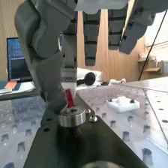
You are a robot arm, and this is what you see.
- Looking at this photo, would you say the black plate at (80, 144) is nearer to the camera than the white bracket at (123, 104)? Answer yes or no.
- Yes.
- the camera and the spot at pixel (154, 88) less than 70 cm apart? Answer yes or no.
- Yes.
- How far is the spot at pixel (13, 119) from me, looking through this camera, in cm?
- That's 16.9 cm.
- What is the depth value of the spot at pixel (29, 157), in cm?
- The depth is 6.9 cm.
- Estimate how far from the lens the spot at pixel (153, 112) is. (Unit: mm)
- Looks like 139 mm.
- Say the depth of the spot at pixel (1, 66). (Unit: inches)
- The depth is 92.7 in.
